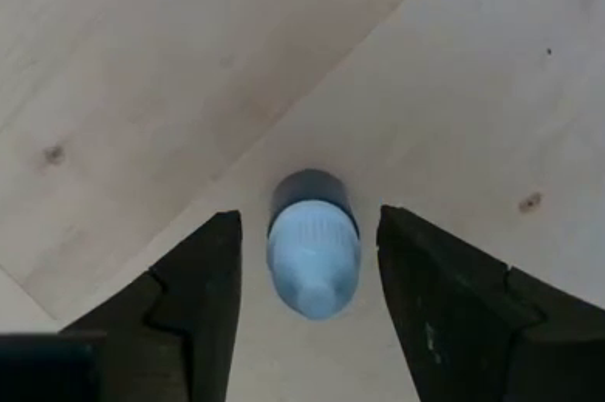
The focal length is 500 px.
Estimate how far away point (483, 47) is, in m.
0.11
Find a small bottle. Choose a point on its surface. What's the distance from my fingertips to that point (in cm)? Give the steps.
Where the fingertips would meet: at (305, 220), depth ≈ 11.0 cm
Small bottle: at (314, 251), depth ≈ 9.4 cm
Ahead = object depth - fingertip depth = 9.4 - 11.0 = -1.6 cm
Right of the fingertips ≈ 0.0 cm
Down from the fingertips ≈ 0.3 cm
Distance = sqrt(ahead^2 + right^2 + down^2) = sqrt((-1.6)^2 + 0.0^2 + 0.3^2) = 1.6 cm
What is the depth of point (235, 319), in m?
0.09
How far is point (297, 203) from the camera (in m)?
0.11
